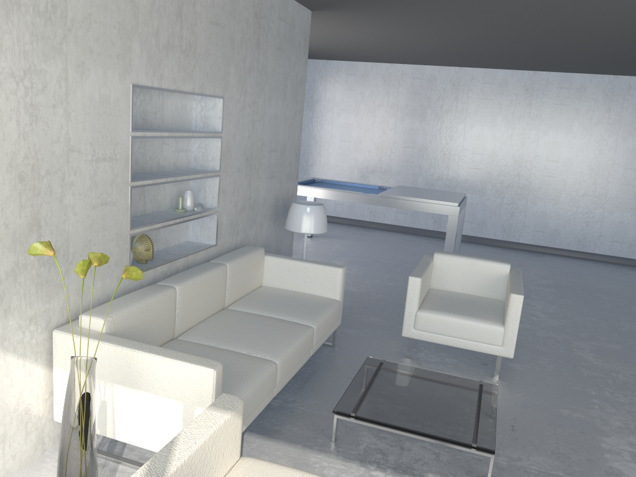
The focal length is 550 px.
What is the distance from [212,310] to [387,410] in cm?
122

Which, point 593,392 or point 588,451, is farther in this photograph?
point 593,392

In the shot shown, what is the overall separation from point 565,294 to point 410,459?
12.8 ft

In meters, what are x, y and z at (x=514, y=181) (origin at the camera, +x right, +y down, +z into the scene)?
(2.80, -0.82, 7.86)

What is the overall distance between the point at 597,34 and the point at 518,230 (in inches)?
145

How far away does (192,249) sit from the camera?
357 centimetres

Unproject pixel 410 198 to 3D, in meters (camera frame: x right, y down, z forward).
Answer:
(1.01, -0.44, 5.99)

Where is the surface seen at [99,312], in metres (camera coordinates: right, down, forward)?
(-0.98, 0.33, 2.46)

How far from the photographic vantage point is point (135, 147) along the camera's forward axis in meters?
3.12

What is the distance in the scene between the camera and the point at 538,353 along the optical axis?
418 cm

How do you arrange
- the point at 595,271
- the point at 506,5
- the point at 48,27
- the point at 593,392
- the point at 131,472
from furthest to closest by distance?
the point at 595,271
the point at 506,5
the point at 593,392
the point at 131,472
the point at 48,27

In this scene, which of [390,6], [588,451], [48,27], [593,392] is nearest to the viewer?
[48,27]

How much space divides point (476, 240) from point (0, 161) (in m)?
7.06

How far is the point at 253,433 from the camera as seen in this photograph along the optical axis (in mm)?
2798

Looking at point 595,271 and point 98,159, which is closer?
point 98,159

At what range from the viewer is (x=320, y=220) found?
432cm

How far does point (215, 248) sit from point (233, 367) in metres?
1.26

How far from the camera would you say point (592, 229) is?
7633 millimetres

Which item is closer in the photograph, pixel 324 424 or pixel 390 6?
pixel 324 424

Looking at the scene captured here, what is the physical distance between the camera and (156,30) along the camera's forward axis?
281 cm

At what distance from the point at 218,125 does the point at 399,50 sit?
12.6 ft

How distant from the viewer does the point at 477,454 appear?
2.79 meters

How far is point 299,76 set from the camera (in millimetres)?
4741
